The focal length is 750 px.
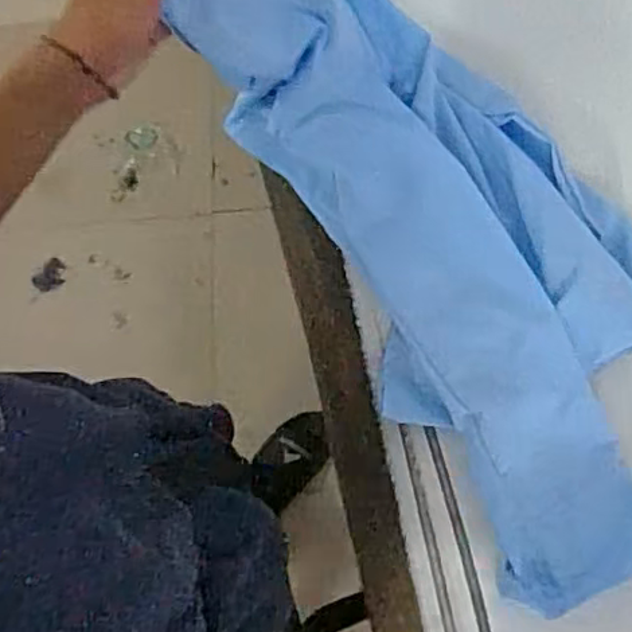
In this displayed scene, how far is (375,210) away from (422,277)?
76 millimetres

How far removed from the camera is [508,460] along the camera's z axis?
0.640 meters

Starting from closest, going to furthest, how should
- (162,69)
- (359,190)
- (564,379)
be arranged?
1. (564,379)
2. (359,190)
3. (162,69)

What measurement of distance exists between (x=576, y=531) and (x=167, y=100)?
1291 mm

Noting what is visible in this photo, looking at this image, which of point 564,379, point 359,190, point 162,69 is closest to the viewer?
point 564,379

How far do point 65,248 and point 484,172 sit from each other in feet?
4.013

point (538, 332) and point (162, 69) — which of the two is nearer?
point (538, 332)

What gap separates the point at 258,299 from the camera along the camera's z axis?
164.7 centimetres

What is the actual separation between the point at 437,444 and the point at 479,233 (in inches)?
7.37

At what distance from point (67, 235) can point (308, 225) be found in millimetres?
1085

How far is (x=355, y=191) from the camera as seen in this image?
2.275 feet

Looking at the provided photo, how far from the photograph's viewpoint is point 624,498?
61.9cm

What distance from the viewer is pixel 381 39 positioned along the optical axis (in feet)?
2.150

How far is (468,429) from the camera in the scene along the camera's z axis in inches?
25.66

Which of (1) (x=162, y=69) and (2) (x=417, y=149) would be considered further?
(1) (x=162, y=69)

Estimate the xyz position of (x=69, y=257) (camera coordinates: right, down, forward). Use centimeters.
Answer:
(-51.8, -13.3, 167.1)

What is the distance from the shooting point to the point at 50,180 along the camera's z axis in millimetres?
1684

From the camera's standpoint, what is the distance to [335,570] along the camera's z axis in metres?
0.767

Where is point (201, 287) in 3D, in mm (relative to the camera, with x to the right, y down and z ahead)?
(-241, -69, 1661)

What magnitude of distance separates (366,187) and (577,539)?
13.72 inches

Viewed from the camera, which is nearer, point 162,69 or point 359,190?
point 359,190

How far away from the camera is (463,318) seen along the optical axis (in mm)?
663

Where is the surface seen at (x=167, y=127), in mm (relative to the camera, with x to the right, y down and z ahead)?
(-319, -413, 1634)
